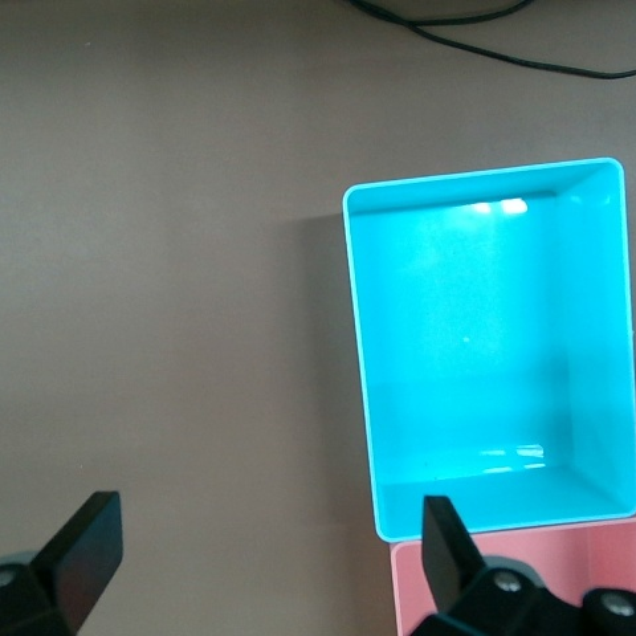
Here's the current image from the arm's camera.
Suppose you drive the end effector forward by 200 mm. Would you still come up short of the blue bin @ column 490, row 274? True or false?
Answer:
true
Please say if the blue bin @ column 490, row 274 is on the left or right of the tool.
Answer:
right
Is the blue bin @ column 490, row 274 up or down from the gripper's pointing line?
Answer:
up
